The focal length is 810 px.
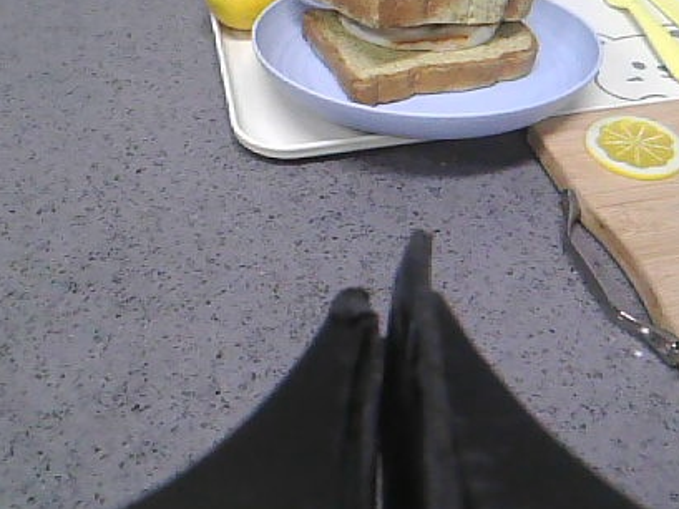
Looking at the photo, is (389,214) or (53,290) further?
(389,214)

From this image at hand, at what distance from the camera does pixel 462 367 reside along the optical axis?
9.4 cm

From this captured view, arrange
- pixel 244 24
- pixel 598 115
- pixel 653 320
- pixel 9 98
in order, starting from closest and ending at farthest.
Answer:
1. pixel 653 320
2. pixel 598 115
3. pixel 9 98
4. pixel 244 24

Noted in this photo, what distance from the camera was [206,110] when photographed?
1.708 feet

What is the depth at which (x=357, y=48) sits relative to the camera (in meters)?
0.505

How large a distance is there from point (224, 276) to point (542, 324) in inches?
6.24

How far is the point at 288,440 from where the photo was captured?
79mm

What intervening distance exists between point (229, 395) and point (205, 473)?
299 millimetres

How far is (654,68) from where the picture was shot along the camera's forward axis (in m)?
0.553

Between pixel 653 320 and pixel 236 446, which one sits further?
pixel 653 320

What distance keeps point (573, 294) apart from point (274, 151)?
7.37 inches

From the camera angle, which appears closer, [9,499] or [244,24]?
[9,499]

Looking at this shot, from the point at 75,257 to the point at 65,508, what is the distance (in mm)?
138

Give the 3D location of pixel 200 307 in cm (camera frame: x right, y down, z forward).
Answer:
(-6.7, 2.5, 40.3)

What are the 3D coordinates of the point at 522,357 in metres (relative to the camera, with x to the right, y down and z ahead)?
(0.084, 0.047, 0.379)

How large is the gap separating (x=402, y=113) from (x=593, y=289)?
133 millimetres

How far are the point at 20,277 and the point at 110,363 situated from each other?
0.076 meters

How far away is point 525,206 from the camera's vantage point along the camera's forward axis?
1.487ft

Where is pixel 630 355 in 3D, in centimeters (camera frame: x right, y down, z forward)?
(13.5, 4.7, 37.8)

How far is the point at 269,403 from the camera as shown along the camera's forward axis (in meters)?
0.087

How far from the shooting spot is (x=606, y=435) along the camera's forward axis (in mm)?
349

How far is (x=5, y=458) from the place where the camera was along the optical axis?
1.140 ft

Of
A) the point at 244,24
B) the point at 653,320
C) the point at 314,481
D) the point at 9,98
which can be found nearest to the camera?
the point at 314,481
